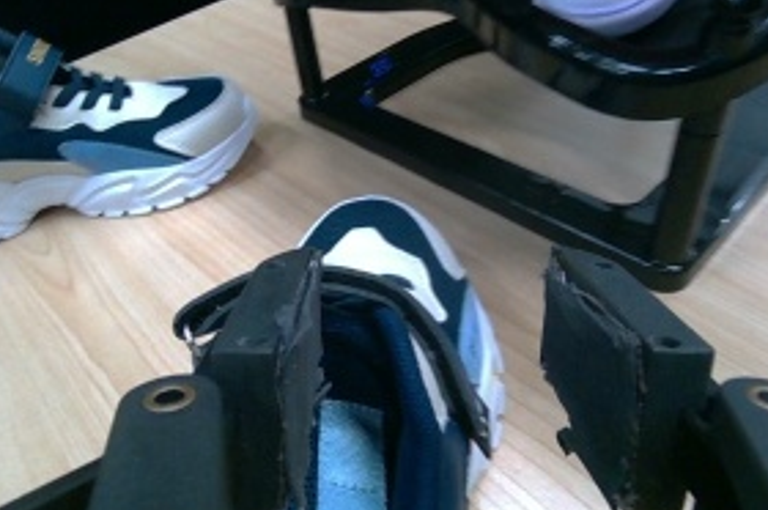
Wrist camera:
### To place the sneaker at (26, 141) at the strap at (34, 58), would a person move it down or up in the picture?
up

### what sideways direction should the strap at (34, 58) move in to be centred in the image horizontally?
right

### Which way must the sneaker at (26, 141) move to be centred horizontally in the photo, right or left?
right

